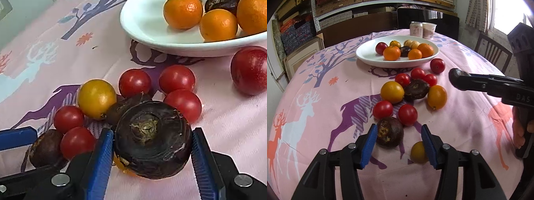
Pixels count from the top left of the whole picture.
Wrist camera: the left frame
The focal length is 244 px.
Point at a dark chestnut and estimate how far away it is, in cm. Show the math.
Location: (152, 146)
Edges: (114, 137), (191, 137)
Size in the image = 191 − 114 = 77 px
Physical size ≈ 3.8 cm
Depth = focal length × physical size / size in the image = 244 × 3.8 / 77 = 12.0 cm
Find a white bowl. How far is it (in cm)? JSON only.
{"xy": [144, 25], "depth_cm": 30.3}
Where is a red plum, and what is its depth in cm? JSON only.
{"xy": [254, 71], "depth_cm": 16.9}
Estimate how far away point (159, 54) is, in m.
0.273
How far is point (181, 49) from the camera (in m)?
0.208
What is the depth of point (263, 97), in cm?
18.2
